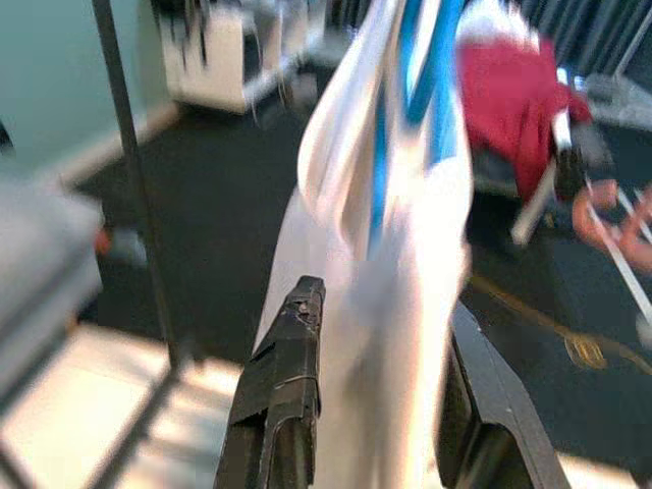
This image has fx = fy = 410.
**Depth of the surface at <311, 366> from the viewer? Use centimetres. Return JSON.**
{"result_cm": 7.1}

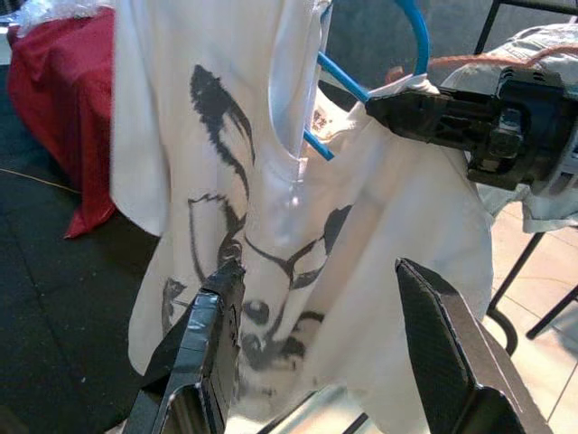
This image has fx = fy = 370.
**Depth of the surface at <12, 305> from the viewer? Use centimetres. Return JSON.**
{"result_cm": 86.9}

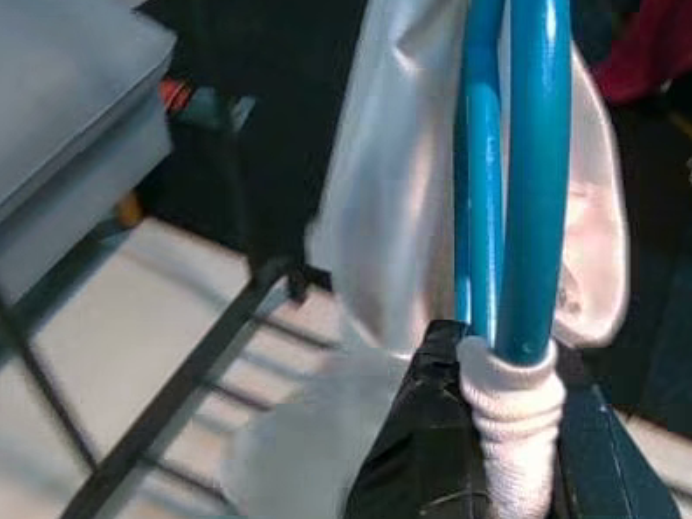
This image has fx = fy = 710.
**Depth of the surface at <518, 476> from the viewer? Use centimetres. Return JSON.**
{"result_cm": 6.9}

